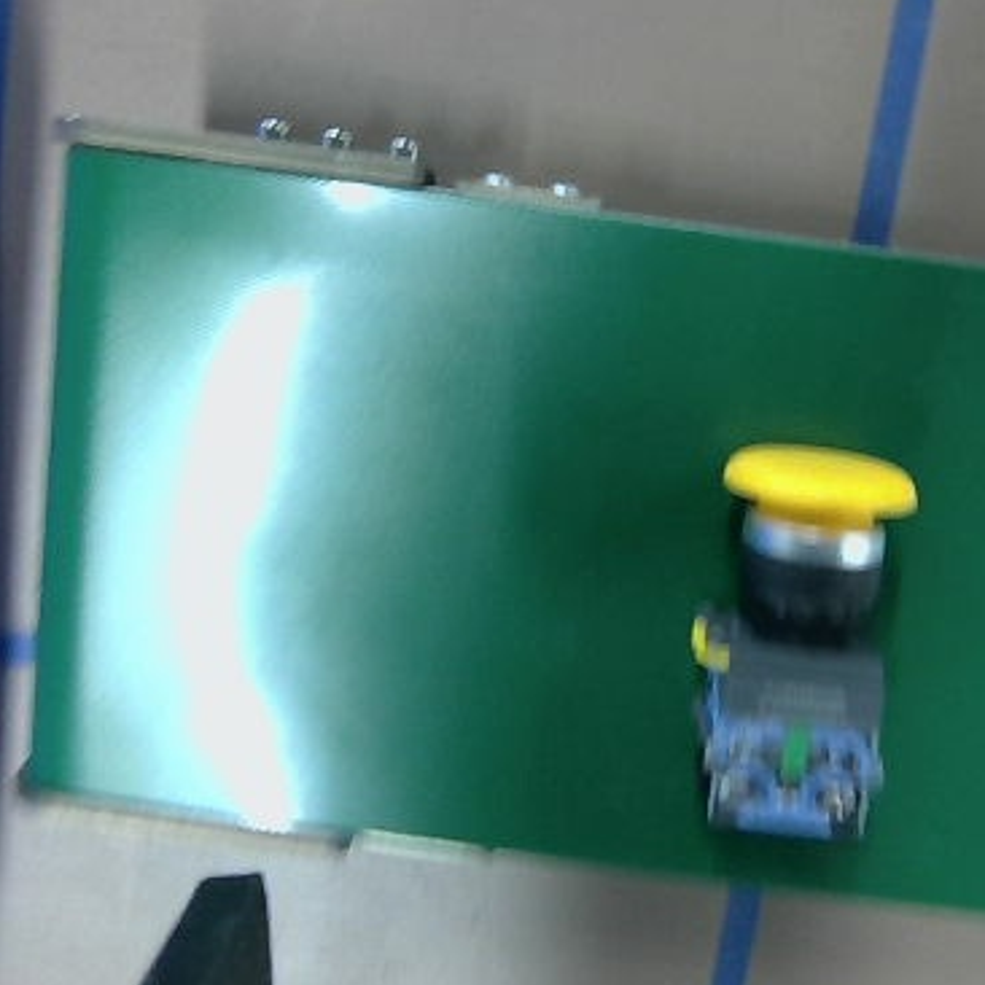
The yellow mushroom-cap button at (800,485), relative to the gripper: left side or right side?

right

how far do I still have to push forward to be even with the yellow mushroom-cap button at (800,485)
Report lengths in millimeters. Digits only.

113

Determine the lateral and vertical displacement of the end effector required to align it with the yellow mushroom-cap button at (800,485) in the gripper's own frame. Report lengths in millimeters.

38 to the right, then 38 up

